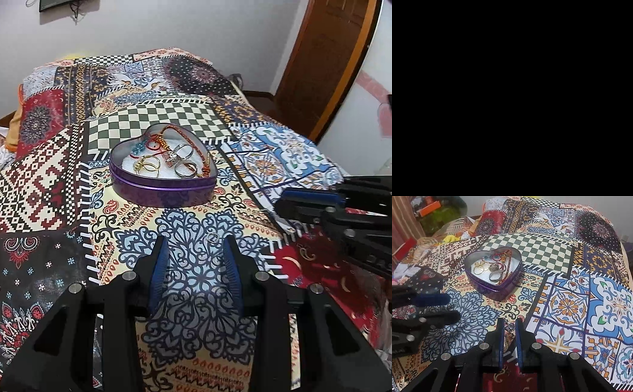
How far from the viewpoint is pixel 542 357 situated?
0.068m

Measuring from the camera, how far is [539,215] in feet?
1.562

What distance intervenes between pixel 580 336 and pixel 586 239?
18.45 inches

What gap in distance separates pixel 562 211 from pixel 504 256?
1.916ft

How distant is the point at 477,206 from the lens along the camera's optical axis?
4.201ft

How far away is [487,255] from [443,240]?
52.5cm

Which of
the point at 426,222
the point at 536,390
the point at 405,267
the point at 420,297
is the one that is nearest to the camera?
the point at 536,390

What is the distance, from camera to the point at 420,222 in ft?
3.727

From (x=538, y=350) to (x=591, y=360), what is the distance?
0.089 m

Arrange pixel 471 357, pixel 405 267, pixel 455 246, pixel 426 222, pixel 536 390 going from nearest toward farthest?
pixel 471 357, pixel 536 390, pixel 455 246, pixel 405 267, pixel 426 222

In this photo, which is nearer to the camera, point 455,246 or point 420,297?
point 420,297

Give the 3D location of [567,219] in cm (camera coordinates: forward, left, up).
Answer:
(49.8, -28.5, 37.4)

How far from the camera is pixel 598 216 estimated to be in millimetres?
438

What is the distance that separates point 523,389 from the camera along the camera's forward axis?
9.0 centimetres

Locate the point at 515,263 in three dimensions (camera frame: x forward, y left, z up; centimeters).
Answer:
(19.6, -0.4, 5.0)

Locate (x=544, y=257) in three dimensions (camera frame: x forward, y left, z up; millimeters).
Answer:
(238, -66, 73)

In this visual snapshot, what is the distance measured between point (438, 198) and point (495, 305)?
167.1 centimetres

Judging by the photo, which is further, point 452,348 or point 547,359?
point 452,348

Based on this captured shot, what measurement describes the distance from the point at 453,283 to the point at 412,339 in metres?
0.149

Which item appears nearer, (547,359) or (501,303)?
(547,359)

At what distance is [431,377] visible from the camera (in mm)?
48

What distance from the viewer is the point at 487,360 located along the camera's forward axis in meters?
0.068

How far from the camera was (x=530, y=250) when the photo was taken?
252 millimetres
